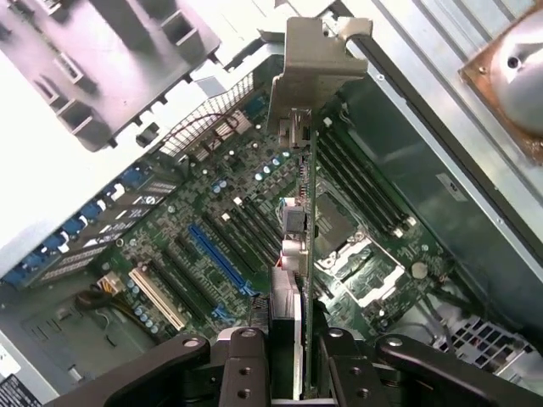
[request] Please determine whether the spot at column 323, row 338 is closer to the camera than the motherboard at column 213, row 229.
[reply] yep
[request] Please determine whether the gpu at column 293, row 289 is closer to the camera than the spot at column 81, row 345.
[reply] yep
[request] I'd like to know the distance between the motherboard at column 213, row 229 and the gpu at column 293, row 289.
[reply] The distance separating the motherboard at column 213, row 229 and the gpu at column 293, row 289 is roughly 25.2 cm.
